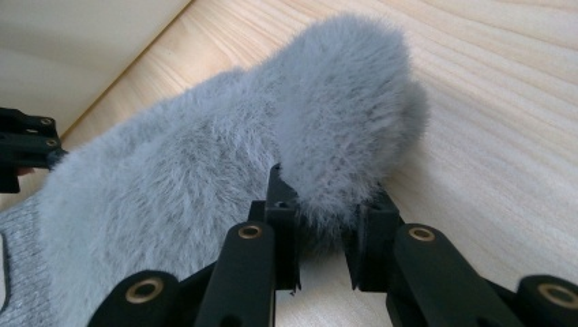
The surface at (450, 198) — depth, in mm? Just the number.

120

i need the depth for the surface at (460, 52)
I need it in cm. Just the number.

14.1

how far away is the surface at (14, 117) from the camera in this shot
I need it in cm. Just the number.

20.7

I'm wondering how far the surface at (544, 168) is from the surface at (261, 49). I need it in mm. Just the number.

168

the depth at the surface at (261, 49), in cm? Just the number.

20.3

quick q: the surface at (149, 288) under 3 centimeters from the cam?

No.

